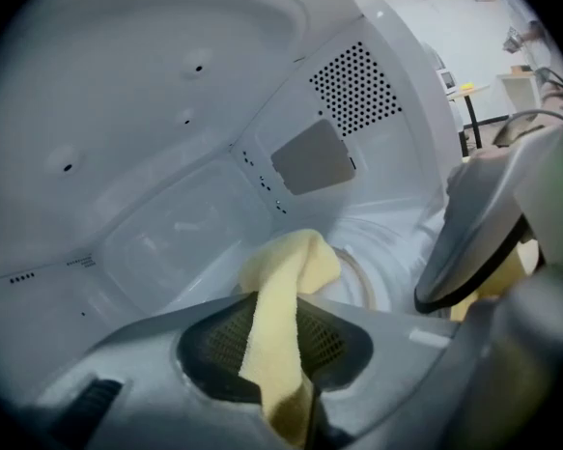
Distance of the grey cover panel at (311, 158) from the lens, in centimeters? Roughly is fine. 16
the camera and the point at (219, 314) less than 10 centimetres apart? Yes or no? yes
